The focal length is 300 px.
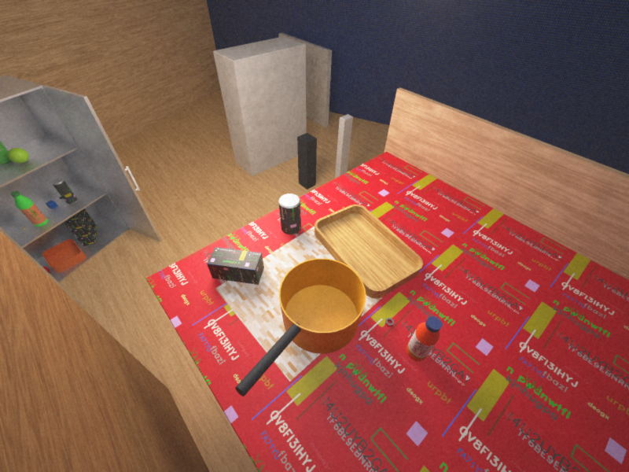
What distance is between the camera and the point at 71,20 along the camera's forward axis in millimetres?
2026

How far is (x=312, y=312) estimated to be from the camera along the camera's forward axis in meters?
0.780

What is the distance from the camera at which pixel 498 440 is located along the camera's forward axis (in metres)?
0.598

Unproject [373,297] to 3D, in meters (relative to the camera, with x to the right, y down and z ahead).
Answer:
(0.161, 0.167, 0.814)

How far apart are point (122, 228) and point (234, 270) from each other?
1482mm

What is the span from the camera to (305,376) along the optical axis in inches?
26.61

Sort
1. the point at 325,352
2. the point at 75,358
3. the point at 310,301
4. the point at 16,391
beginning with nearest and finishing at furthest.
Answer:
the point at 16,391 < the point at 75,358 < the point at 325,352 < the point at 310,301

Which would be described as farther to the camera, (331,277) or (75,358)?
(331,277)

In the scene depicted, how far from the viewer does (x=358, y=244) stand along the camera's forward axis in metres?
0.947

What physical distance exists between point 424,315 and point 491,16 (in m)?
2.353

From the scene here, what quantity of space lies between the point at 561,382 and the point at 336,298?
1.768 feet

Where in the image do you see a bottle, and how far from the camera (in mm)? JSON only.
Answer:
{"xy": [424, 339], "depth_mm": 632}

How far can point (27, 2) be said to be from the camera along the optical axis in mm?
1813

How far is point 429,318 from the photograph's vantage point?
62.1cm

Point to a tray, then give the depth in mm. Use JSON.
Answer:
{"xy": [368, 249], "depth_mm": 932}

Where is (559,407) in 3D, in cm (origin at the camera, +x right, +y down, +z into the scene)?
(52.1, 36.5, 64.0)

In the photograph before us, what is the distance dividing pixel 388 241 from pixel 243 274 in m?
0.459

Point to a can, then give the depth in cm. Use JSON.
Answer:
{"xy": [290, 214], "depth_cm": 90.6}

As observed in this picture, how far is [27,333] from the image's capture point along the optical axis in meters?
0.449

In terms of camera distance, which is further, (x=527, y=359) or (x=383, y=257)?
(x=383, y=257)

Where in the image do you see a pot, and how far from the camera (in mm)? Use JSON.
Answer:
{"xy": [317, 308], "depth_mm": 788}
